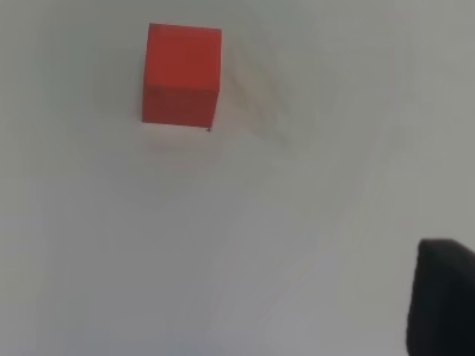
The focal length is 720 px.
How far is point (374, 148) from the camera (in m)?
0.397
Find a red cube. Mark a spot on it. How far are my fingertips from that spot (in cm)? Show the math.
Where the fingertips would meet: pixel (192, 263), depth ≈ 12.4 cm
Red cube: pixel (180, 74), depth ≈ 35.4 cm
Forward = object depth − fingertip depth = 35.4 − 12.4 = 23.0 cm
Right of the fingertips ≈ 0.1 cm
Down from the fingertips ≈ -3.6 cm
Total distance = √(forward² + right² + down²) = √(23.0² + 0.1² + (-3.6)²) = 23.3 cm
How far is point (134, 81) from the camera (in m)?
0.412
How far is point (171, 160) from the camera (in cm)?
38.5
